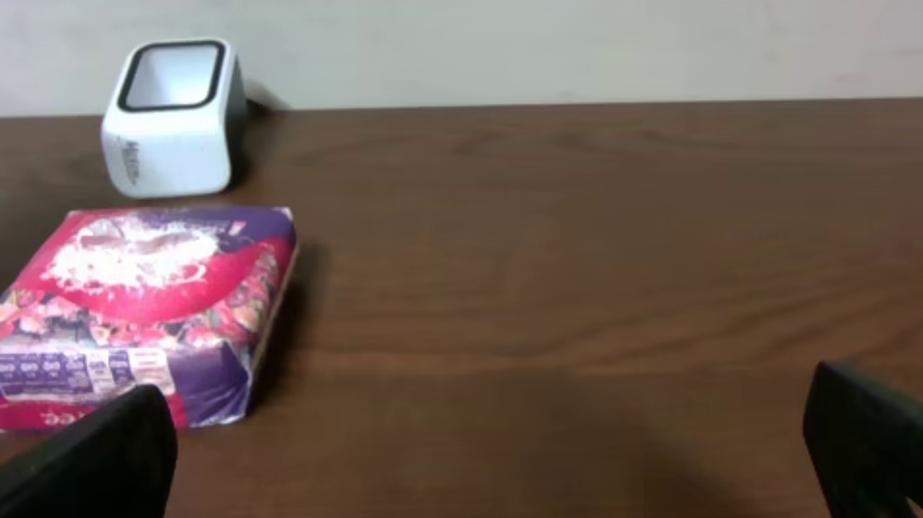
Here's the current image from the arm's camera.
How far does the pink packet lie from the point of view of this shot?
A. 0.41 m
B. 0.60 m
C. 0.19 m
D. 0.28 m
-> D
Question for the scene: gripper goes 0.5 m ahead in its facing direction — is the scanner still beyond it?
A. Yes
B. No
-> B
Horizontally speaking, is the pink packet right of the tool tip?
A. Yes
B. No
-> B
